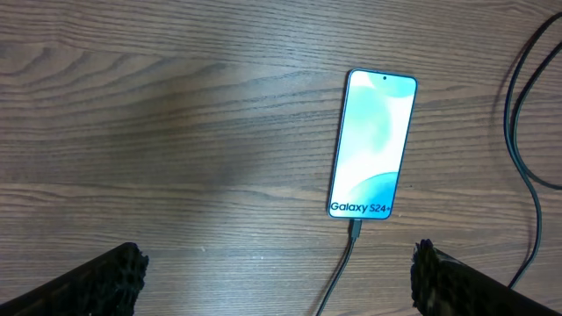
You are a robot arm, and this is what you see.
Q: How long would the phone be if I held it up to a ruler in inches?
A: Roughly 6.1 inches
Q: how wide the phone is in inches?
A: Roughly 2.9 inches
